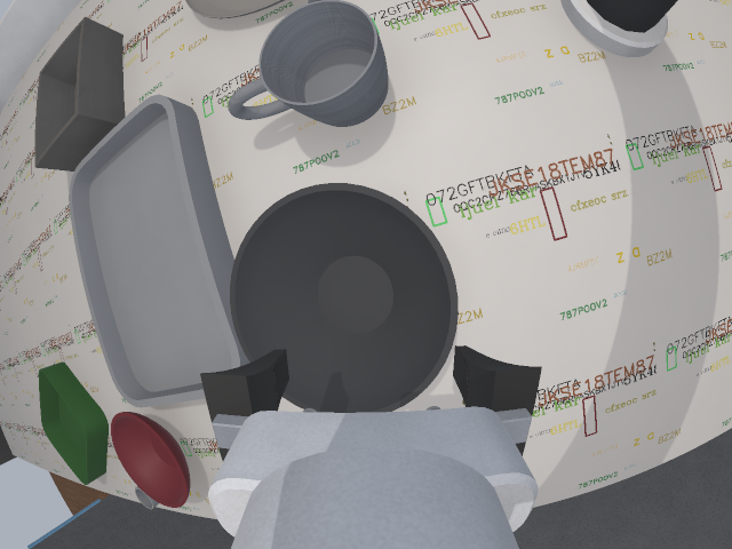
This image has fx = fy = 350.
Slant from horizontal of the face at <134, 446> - 44 deg
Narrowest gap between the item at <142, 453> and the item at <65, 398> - 7cm
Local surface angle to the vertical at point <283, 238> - 38 deg
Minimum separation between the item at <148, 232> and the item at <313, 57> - 6cm
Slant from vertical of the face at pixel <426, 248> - 31 deg
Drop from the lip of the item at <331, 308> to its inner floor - 5cm
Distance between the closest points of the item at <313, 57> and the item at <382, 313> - 4cm
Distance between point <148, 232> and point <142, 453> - 26cm
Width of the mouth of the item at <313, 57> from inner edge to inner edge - 7cm
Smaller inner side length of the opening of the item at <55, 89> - 10cm
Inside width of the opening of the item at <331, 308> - 13cm
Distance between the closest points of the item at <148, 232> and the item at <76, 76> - 2cm
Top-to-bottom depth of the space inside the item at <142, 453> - 3cm
